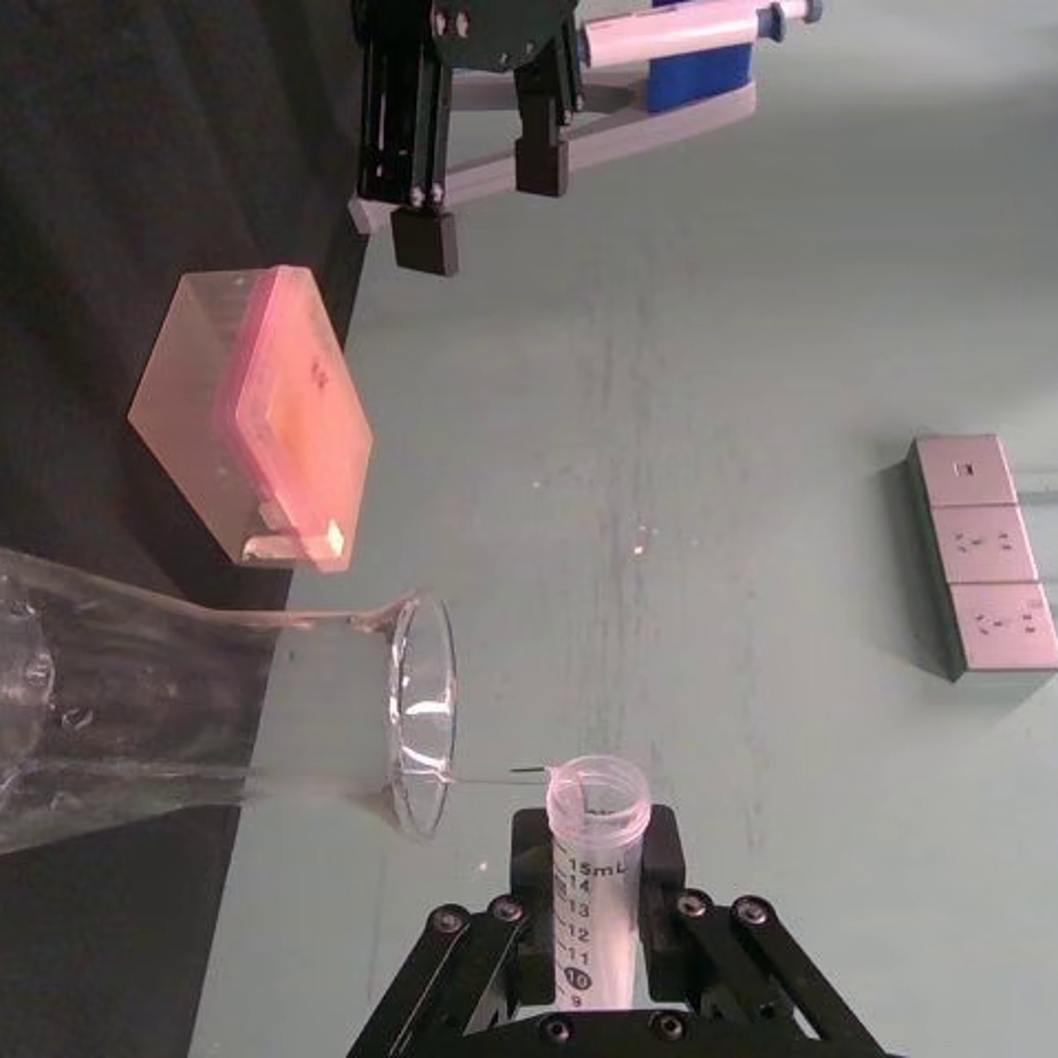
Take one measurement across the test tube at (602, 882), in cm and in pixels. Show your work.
True size ≈ 1.4 cm
Endpoints: (554, 882), (638, 882)
Size in pixels = 638 - 554 = 84 px
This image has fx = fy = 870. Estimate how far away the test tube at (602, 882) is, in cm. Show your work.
Distance = focal length × true size / size in pixels = 870 × 1.4 / 84 = 14.5 cm
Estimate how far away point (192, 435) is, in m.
0.333
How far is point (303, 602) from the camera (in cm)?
87.3
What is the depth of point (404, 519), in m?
0.913
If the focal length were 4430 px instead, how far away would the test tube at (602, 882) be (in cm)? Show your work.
Distance = focal length × true size / size in pixels = 4430 × 1.4 / 84 = 73.8 cm
